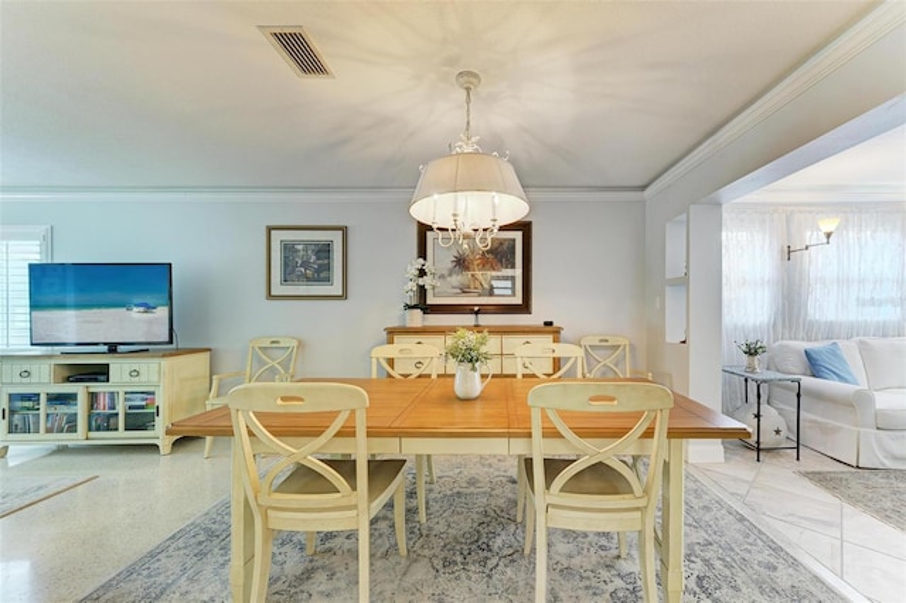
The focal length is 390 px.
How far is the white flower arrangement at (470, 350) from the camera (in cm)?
190.9
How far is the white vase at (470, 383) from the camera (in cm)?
190.3
